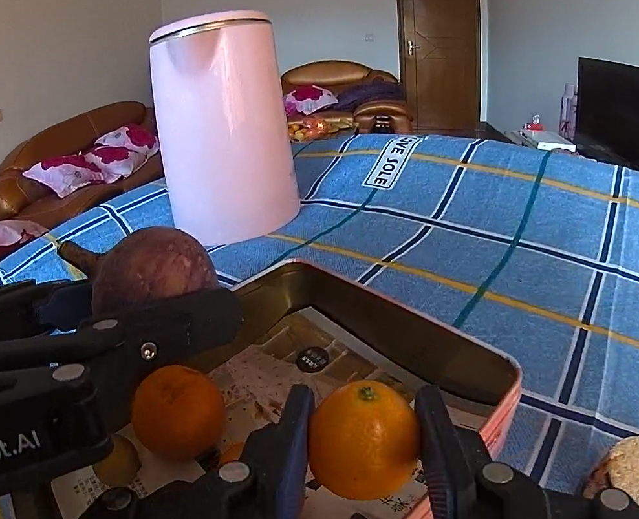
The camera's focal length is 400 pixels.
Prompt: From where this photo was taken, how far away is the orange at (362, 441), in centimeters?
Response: Approx. 9.1 cm.

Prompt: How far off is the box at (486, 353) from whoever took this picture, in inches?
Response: Approx. 5.9 in.

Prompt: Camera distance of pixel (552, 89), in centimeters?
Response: Approx. 223.8 cm.

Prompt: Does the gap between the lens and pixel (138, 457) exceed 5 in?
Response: Yep.

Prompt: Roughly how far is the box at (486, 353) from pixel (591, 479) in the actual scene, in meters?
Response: Approx. 0.073 m.

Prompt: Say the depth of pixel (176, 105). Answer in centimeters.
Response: Approx. 31.8 cm.

